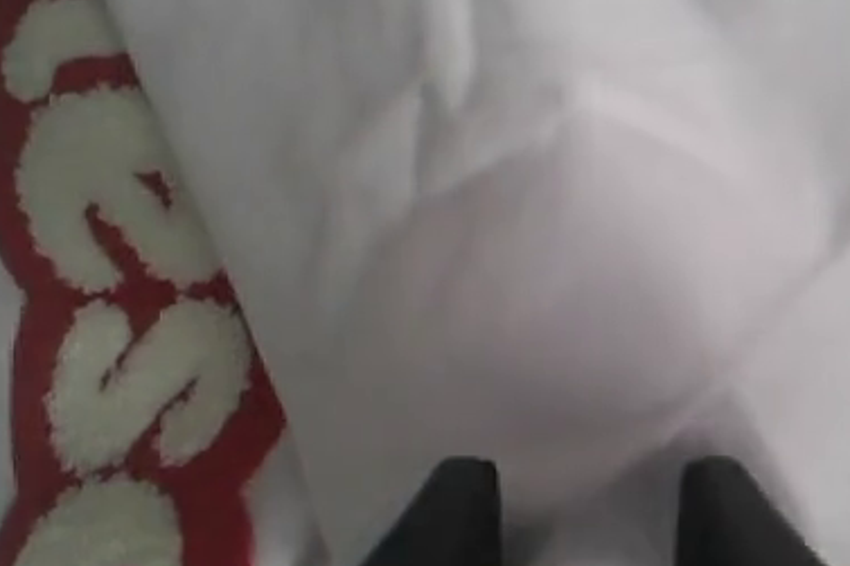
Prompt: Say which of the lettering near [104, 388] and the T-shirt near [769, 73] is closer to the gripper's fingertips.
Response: The T-shirt

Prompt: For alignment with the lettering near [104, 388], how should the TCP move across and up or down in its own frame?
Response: Left by 3.4 inches, then down by 1.1 inches

